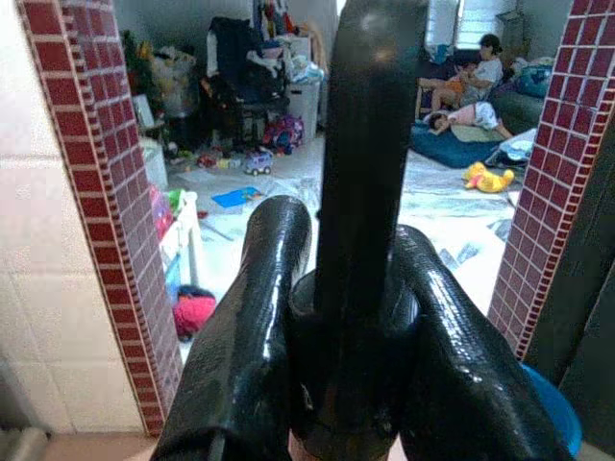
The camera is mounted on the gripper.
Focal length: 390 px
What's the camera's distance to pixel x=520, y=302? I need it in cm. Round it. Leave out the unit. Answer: 90
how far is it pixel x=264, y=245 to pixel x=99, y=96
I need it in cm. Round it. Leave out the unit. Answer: 67
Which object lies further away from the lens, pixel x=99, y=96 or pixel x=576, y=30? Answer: pixel x=576, y=30
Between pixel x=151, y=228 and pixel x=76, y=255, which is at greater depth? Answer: pixel x=151, y=228
